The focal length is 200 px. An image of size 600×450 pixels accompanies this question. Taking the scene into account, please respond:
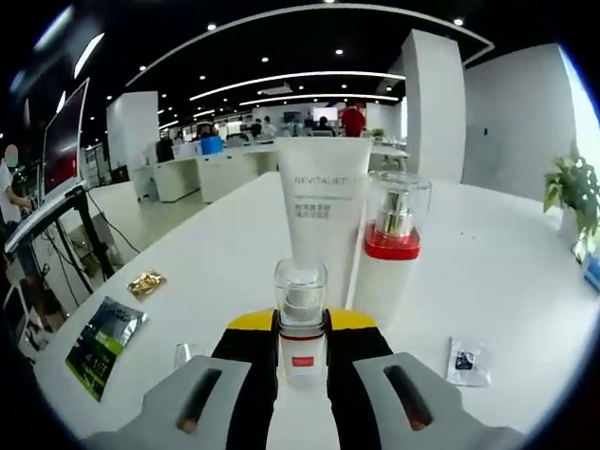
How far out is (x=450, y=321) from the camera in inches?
6.66

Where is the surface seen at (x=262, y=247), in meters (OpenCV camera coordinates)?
(-0.066, 0.039, 0.349)

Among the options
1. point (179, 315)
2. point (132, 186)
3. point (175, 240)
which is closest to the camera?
point (179, 315)

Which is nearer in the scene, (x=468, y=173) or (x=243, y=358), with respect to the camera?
(x=243, y=358)

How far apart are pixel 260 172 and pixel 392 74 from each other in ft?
12.199

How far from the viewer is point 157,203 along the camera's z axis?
3103mm

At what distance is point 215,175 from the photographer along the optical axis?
8.406 ft

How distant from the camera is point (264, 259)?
315 mm

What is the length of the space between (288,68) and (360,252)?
5075mm

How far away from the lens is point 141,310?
0.647ft

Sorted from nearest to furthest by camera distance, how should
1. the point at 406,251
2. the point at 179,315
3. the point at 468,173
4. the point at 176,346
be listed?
the point at 406,251 → the point at 176,346 → the point at 179,315 → the point at 468,173

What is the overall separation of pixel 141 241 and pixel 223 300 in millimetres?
1932

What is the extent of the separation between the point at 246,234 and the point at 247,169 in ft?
7.650

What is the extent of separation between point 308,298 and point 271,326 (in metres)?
0.023

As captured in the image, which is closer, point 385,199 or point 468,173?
point 385,199

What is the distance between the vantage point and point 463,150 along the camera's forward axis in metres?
1.800

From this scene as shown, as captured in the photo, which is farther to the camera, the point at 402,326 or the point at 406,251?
the point at 402,326

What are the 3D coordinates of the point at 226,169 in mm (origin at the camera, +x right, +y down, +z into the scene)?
(-991, -746, 2506)

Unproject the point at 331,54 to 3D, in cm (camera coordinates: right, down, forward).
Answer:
(64.6, -347.2, 295.3)

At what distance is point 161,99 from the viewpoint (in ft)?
11.195

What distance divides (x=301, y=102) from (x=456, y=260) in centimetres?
571.1

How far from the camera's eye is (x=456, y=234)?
1.134ft

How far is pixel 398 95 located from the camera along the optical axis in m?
4.307
